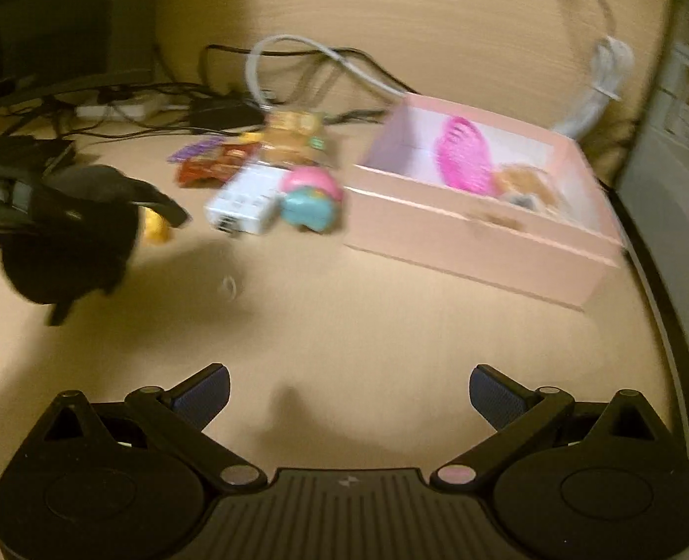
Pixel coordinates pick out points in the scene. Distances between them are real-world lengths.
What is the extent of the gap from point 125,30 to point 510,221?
1.354 feet

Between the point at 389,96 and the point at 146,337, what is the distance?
37.2cm

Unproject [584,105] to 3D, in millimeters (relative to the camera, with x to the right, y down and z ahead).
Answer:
(260, -191, 309)

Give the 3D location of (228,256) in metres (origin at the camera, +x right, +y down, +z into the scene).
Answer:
(-0.082, -0.017, 0.256)

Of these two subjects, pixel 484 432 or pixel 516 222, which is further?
pixel 516 222

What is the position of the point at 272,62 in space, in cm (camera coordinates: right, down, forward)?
(-9.1, -27.7, 40.8)

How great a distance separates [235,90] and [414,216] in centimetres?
35.4

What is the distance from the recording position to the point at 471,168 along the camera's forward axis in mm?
319

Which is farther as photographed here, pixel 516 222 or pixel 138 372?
pixel 516 222

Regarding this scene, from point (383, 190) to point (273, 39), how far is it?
0.271 metres

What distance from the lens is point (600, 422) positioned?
6.7 cm

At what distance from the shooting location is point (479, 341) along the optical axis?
0.215m

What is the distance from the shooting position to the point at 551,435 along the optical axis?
2.77 inches

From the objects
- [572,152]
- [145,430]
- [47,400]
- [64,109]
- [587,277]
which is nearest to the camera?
[145,430]

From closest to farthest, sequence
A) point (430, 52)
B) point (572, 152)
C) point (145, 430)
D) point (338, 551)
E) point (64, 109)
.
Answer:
1. point (338, 551)
2. point (145, 430)
3. point (572, 152)
4. point (430, 52)
5. point (64, 109)

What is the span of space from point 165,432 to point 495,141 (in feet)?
1.229

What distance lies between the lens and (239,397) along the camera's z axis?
0.597 ft

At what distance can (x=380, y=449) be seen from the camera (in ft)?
0.547

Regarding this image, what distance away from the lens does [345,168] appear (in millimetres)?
351

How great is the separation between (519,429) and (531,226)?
0.573ft

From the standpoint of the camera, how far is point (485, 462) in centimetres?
6.0

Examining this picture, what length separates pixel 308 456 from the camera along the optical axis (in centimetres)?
16.3
